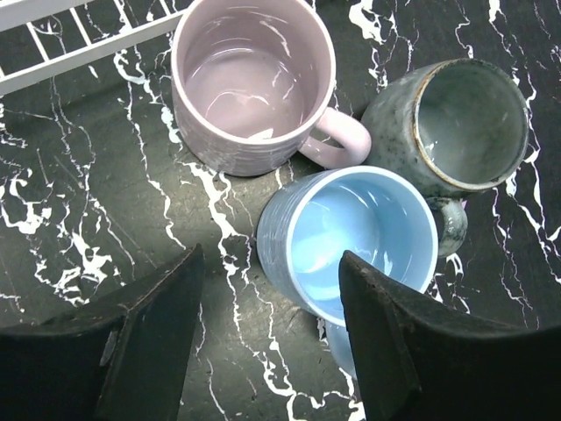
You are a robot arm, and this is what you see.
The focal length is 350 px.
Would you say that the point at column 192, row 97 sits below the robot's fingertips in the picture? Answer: no
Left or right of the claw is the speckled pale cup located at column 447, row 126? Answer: right
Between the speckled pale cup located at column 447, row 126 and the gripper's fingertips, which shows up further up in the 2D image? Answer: the speckled pale cup located at column 447, row 126
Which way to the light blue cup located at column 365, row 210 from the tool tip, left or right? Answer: right
